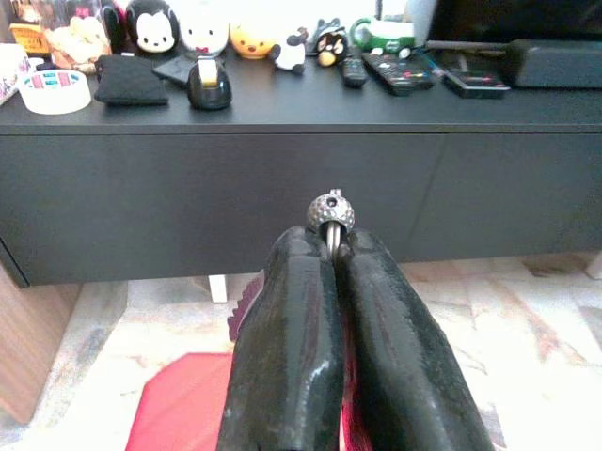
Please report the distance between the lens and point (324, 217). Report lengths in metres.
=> 0.093 metres
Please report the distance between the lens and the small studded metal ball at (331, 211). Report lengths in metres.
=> 0.093 metres
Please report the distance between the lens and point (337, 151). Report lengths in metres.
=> 0.620 metres
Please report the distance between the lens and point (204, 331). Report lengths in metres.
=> 0.909 metres
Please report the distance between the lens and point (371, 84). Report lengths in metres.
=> 0.734 metres
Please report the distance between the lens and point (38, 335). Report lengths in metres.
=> 0.765 metres
